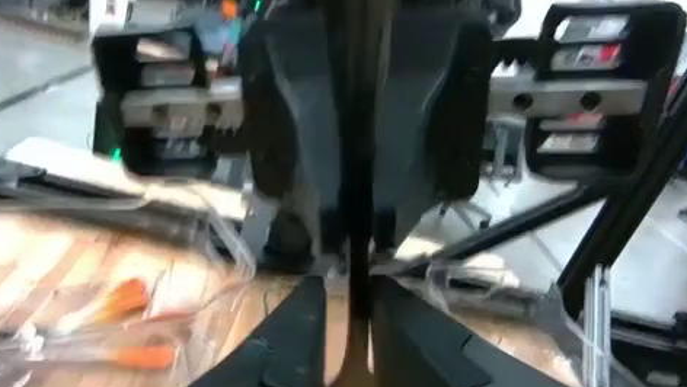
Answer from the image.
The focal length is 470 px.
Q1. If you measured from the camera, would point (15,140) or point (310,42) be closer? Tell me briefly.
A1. point (310,42)

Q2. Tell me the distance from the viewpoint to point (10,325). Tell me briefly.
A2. Point (10,325) sits about 35.7 cm away.

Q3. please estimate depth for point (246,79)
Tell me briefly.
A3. 14.6 cm or so.

